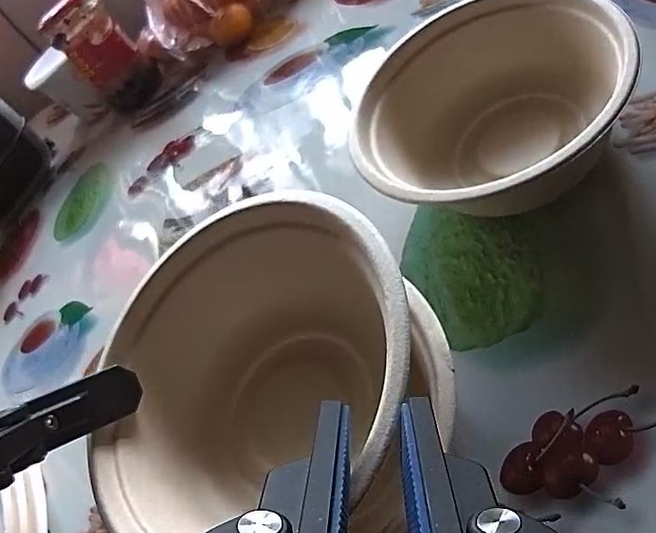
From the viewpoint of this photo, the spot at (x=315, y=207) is 17.3 cm away.
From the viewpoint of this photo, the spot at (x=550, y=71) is 23.9 cm away.
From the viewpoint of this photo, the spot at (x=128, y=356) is 20.4 cm away.
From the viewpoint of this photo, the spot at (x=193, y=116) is 44.4 cm away.
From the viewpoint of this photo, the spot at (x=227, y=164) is 37.3 cm away.
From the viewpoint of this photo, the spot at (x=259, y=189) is 33.8 cm away.
